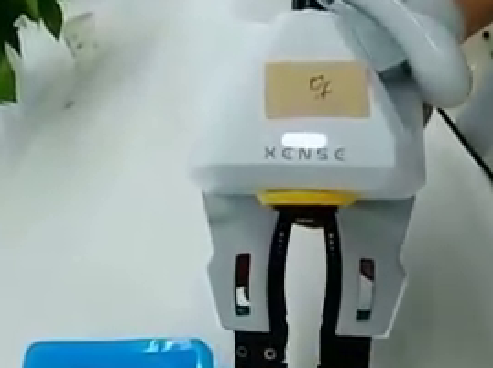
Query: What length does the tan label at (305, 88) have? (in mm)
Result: roughly 25 millimeters
